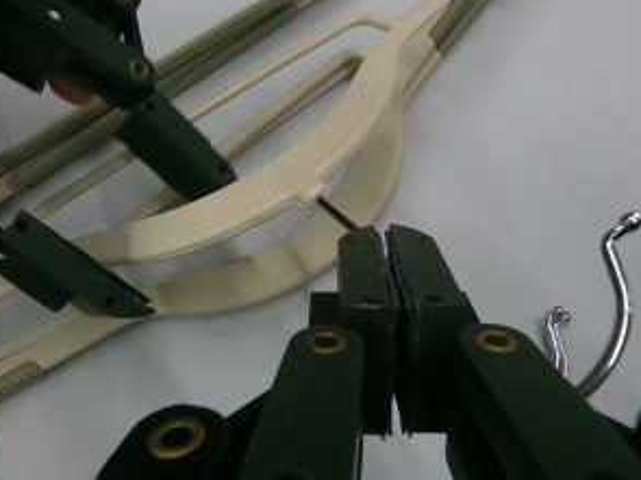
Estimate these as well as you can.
Distance from the surface at (x=9, y=370) to the surface at (x=1, y=292) (inches)? A rough figure will do. Answer in JSON.
=> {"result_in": 1}
Estimate how far from the lens the thin metal hook near (x=618, y=292) is. Use inches. A rough figure will do. Answer in JSON.
=> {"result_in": 6}
what's the real distance the surface at (x=207, y=177) to the surface at (x=44, y=318)
Use inches. A rough figure will do. Answer in JSON.
=> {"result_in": 3}
